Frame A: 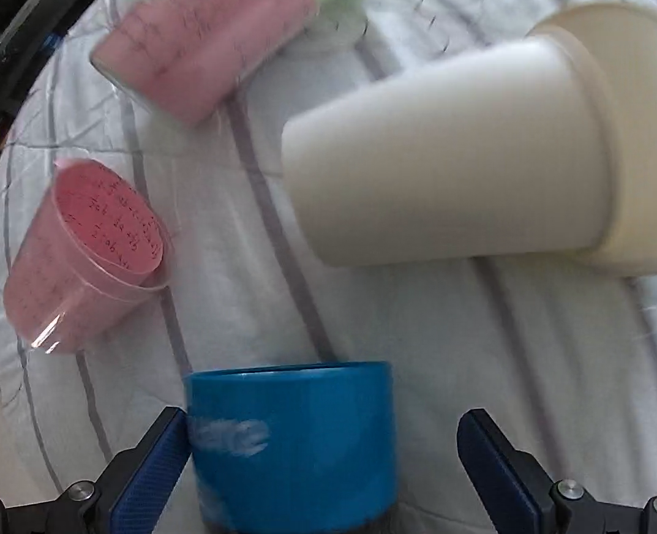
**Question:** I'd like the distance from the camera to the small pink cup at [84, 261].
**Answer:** 0.110 m.

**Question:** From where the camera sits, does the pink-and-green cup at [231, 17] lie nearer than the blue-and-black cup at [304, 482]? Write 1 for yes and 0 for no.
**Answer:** 0

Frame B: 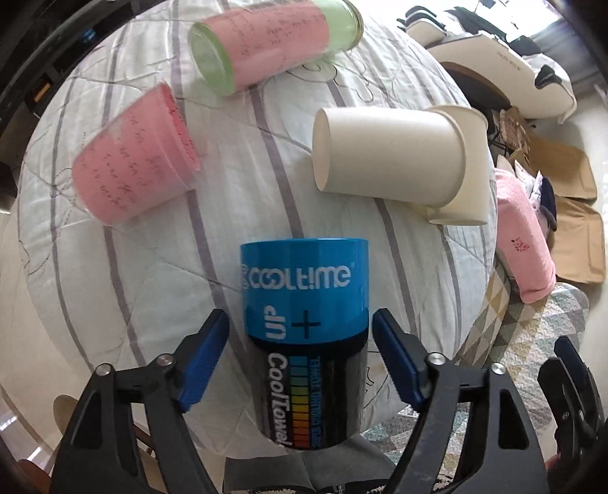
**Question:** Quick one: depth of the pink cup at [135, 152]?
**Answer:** 0.081 m.

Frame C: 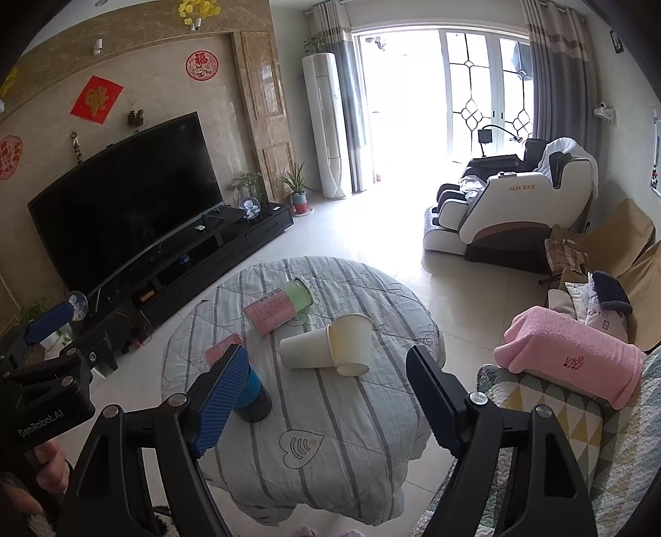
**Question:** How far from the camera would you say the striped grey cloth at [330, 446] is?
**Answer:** 0.309 m.

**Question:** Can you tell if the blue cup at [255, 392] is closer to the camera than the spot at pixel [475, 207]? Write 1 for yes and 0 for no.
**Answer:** 1

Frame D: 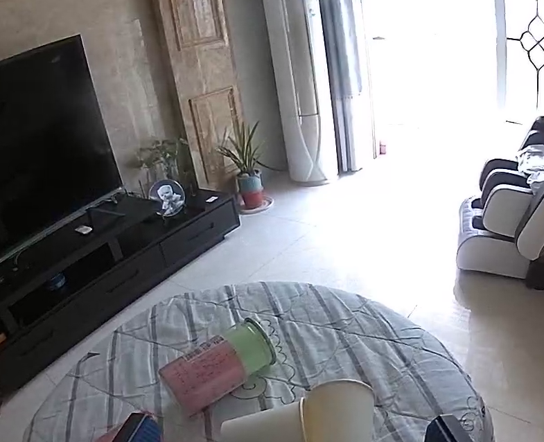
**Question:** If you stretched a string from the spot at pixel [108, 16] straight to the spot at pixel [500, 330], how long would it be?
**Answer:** 2.336 m.

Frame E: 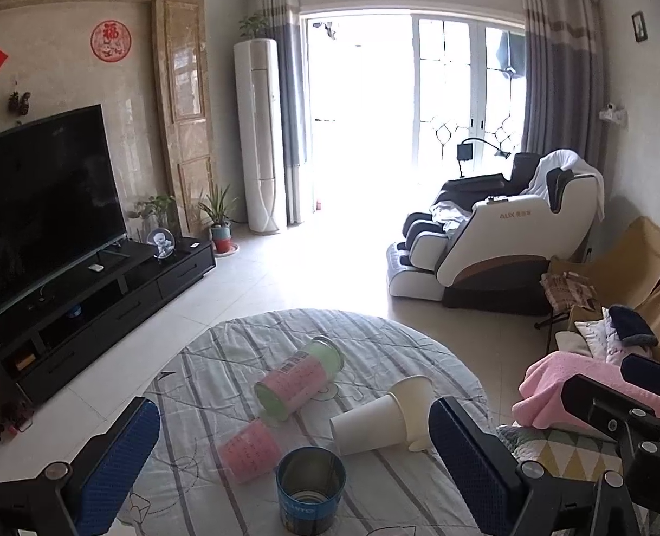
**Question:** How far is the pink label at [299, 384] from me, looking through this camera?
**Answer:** 0.429 m.

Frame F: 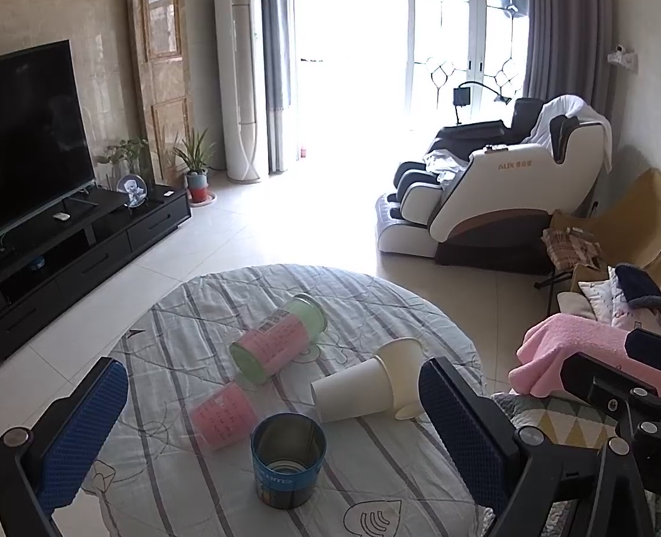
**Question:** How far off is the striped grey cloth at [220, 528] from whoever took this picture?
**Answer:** 0.287 m.

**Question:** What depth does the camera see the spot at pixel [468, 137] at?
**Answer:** 1.998 m.

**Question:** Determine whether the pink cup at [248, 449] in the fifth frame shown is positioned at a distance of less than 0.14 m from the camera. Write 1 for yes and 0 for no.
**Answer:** 0

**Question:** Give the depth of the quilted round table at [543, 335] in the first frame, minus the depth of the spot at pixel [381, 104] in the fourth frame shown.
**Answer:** -3.159 m.

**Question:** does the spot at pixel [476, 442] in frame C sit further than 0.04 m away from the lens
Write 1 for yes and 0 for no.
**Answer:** 1

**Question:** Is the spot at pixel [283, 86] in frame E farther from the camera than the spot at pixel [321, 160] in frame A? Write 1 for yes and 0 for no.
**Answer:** 1

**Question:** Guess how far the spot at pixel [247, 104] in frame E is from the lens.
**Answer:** 2.405 m.

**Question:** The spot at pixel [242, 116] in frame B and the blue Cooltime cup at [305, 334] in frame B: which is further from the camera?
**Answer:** The spot at pixel [242, 116] in frame B.

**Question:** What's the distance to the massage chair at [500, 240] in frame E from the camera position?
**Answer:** 1.627 m.

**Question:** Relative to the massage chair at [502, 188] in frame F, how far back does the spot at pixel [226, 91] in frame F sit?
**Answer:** 0.792 m.

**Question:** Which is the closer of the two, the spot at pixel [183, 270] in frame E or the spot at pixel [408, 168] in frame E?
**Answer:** The spot at pixel [183, 270] in frame E.

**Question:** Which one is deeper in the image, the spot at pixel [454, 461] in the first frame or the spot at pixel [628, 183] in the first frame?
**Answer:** The spot at pixel [454, 461] in the first frame.

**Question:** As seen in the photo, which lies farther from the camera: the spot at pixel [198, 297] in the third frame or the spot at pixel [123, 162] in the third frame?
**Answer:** The spot at pixel [198, 297] in the third frame.

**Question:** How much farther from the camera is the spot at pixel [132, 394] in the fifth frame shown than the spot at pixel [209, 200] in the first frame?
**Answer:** 1.085 m.

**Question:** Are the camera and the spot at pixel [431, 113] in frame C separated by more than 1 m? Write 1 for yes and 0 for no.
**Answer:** 1

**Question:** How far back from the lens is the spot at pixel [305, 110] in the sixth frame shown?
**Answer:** 3.227 m.

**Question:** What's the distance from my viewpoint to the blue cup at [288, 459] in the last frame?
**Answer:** 0.330 m.

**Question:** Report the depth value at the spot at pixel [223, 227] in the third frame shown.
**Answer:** 1.762 m.

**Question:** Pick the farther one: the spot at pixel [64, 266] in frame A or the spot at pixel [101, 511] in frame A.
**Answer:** The spot at pixel [64, 266] in frame A.

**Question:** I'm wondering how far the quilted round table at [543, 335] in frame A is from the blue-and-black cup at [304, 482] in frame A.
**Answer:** 0.097 m.

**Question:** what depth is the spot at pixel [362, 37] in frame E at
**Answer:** 2.715 m.

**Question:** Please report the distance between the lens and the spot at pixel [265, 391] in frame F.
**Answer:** 0.444 m.

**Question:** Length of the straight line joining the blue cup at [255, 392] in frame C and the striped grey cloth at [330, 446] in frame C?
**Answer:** 0.133 m.

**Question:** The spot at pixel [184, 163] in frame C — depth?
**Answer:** 1.517 m.

